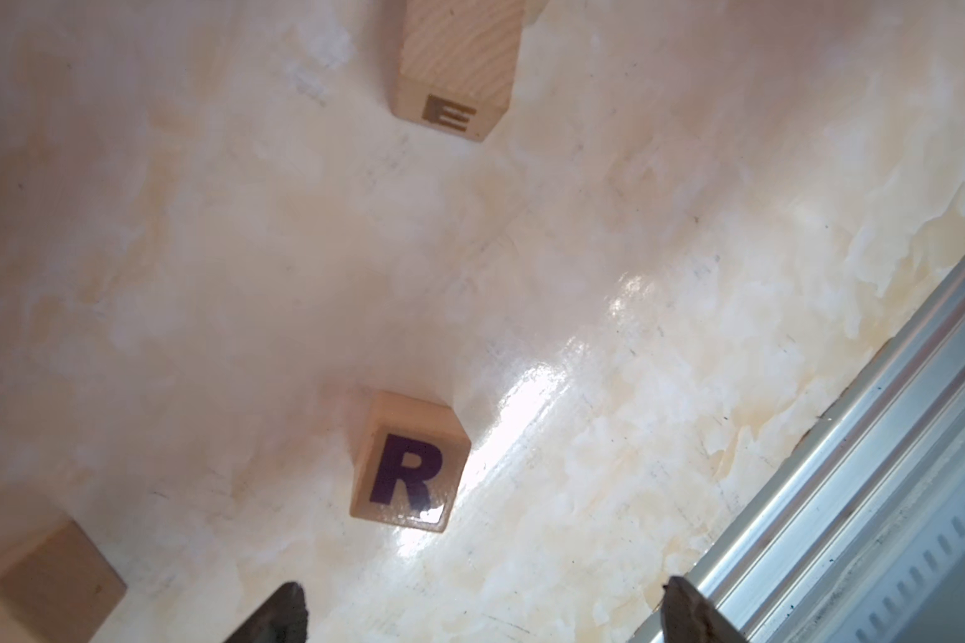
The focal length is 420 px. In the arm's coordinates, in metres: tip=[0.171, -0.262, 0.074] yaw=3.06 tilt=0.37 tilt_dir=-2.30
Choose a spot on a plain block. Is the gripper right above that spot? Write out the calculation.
Plain block: at (462, 34)
Spot straight below the gripper: (452, 520)
Offset right in the image ≈ 0.003 m
Offset up in the image ≈ 0.123 m
Image right, in the arm's axes = (cos(yaw), sin(yaw)) = (cos(3.06), sin(3.06)) = (-0.997, 0.082)
Image up, in the arm's axes = (-sin(yaw), cos(yaw)) = (-0.082, -0.997)
Move = offset right × image right + offset up × image up = 0.003 × (-0.997, 0.082) + 0.123 × (-0.082, -0.997) = (-0.013, -0.122) m
Goal = tip + move = (0.171, -0.262) + (-0.013, -0.122) = (0.158, -0.384) m
Length of the move = √((-0.013)² + (-0.122)²) = 0.123 m
Lined up (within 0.02 m)? 0.123 ≥ 0.02, so no
